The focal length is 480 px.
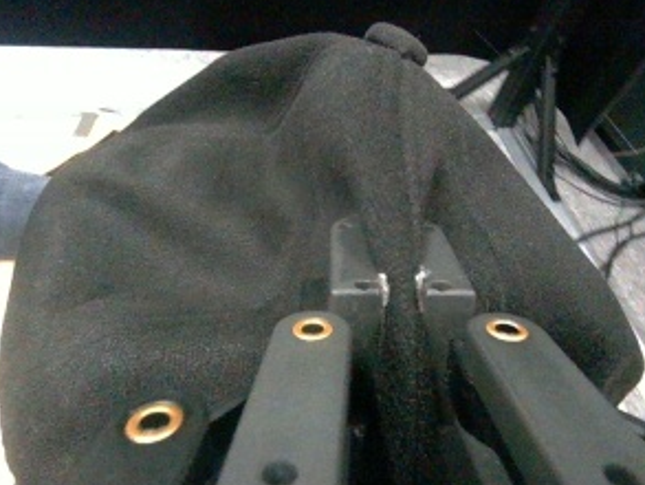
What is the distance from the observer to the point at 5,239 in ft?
1.492

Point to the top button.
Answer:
[392, 42]

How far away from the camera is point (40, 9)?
132.3 centimetres

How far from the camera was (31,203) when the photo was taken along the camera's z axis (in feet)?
1.497

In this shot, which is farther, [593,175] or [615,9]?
[593,175]

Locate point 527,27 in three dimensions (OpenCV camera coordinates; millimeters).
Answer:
(704, -738, 1606)

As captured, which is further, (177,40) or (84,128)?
(177,40)

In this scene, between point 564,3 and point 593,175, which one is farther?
point 593,175

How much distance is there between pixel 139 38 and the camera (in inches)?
57.78

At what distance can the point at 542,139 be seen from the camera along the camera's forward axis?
1511mm

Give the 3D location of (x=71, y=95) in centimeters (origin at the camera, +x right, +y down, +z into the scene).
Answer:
(-78.0, -45.6, 148.9)

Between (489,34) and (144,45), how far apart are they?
1.152 meters

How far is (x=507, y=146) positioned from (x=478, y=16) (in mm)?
439

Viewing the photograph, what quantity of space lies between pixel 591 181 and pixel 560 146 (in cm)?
16.5

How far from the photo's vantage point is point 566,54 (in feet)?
4.763

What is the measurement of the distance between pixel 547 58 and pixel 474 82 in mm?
228

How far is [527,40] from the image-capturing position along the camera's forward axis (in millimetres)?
1466

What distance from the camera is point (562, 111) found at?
1.536 metres
